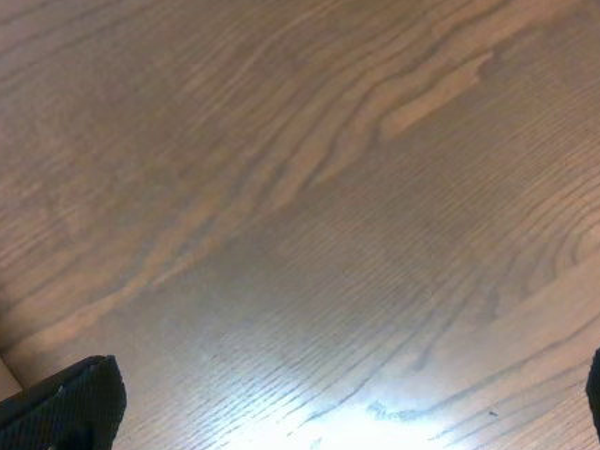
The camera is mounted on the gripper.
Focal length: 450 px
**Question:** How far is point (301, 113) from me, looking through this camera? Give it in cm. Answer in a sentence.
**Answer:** The depth at point (301, 113) is 37.0 cm.

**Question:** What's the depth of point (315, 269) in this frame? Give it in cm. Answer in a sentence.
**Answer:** The photo places point (315, 269) at a depth of 37.4 cm.

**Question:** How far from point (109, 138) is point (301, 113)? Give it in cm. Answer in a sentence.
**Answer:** The straight-line distance between point (301, 113) and point (109, 138) is 15.4 cm.

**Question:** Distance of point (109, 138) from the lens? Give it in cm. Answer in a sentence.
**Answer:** Measured from the camera, point (109, 138) is 37.3 cm away.

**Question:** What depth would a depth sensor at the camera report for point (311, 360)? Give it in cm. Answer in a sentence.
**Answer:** Along the camera's viewing axis, point (311, 360) is 37.6 cm out.

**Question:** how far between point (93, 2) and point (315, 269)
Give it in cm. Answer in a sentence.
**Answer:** Point (315, 269) lies at a distance from point (93, 2) of about 27.6 cm.

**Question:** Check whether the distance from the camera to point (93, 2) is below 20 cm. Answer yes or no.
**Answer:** No.

